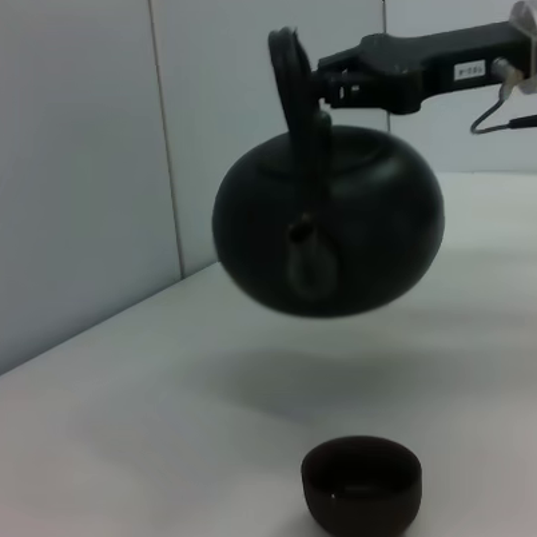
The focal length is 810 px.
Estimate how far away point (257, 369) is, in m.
0.521
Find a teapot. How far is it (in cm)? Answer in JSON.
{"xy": [333, 235], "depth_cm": 39.4}
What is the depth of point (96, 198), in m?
0.623
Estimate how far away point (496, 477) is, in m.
0.384
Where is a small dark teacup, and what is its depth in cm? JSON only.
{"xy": [361, 485], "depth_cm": 37.9}
